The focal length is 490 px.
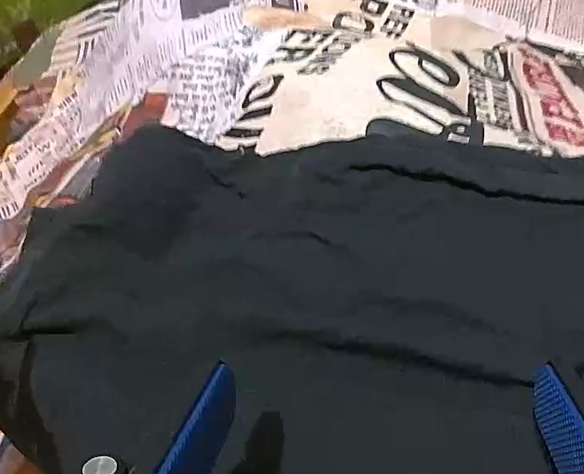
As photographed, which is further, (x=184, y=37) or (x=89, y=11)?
(x=89, y=11)

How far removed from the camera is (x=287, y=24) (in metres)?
0.440

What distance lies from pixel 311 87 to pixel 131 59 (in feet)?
0.930

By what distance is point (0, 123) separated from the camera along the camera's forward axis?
69.2 centimetres

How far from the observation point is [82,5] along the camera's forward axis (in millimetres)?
1431

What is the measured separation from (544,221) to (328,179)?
0.302 ft

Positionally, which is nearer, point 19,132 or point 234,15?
point 234,15

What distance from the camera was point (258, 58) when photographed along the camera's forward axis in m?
0.412

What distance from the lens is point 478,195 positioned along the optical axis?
0.627ft

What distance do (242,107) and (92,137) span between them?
0.242 m

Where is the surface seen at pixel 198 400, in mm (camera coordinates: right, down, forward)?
(-20, 33, 97)

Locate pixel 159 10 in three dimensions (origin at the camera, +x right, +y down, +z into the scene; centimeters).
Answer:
(-15.6, -25.0, 50.0)

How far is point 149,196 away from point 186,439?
0.451 ft

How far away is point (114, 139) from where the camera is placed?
0.497 metres

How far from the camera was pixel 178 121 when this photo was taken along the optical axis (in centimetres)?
46.6

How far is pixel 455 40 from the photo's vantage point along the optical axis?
425 mm

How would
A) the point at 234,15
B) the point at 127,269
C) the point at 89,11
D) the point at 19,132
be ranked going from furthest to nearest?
the point at 89,11 → the point at 19,132 → the point at 234,15 → the point at 127,269

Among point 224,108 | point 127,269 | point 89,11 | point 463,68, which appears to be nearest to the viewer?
point 127,269

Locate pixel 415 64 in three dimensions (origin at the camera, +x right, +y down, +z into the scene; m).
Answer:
(0.082, -0.121, 0.320)

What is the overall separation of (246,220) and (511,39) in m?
0.359

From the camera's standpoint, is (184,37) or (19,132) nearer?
(184,37)

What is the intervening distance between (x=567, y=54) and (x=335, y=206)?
34.8cm

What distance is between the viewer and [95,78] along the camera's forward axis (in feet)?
1.769
